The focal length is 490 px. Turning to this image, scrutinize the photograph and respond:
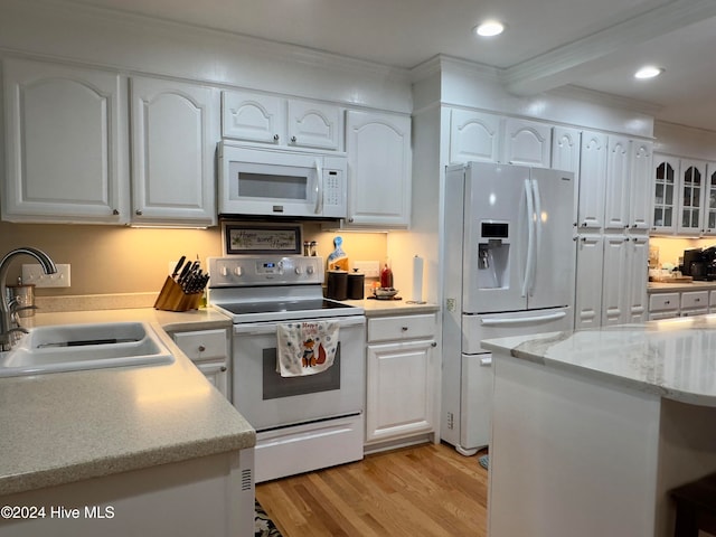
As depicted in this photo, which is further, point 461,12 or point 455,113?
point 455,113

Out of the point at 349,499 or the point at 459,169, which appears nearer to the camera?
the point at 349,499

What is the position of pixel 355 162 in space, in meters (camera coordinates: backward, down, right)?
(-2.97, -0.64, -0.02)

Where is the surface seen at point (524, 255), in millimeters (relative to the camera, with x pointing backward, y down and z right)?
(-2979, -78, 1010)

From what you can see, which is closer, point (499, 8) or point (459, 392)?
point (499, 8)

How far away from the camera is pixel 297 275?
120 inches

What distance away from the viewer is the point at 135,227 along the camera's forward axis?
2.71 m

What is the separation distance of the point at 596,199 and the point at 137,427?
11.5 feet

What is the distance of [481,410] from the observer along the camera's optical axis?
2920mm

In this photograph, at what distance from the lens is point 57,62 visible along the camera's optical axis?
7.43 ft

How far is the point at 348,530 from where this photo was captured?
2.13 meters

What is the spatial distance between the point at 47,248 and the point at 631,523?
9.09 ft

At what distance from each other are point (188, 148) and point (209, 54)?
51 centimetres

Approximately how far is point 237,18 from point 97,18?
2.13 ft

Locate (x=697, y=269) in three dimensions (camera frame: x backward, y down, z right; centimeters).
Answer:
(-454, 1, 315)

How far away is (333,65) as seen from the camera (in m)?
2.88

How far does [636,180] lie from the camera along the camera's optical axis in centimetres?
379

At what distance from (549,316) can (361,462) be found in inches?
57.8

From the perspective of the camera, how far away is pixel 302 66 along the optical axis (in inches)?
110

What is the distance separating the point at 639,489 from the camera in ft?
4.22

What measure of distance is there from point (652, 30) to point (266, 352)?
2424mm

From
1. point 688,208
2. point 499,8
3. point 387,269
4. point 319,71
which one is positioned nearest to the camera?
point 499,8

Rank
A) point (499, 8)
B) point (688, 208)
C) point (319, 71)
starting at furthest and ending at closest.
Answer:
point (688, 208) > point (319, 71) > point (499, 8)
